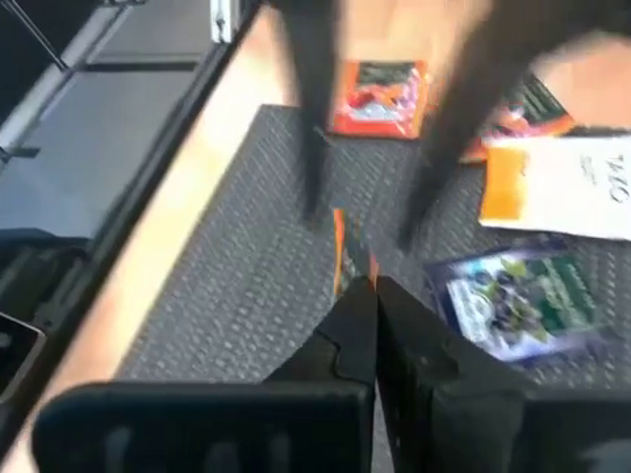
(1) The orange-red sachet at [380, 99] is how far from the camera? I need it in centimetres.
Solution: around 31.6 centimetres
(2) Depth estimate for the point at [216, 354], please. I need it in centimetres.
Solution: around 24.2 centimetres
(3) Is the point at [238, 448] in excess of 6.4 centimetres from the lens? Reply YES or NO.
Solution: NO
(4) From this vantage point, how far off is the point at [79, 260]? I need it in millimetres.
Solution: around 300 millimetres
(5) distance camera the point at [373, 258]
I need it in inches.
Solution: around 9.9 inches
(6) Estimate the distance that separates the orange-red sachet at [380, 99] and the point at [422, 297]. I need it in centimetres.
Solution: around 16.0 centimetres
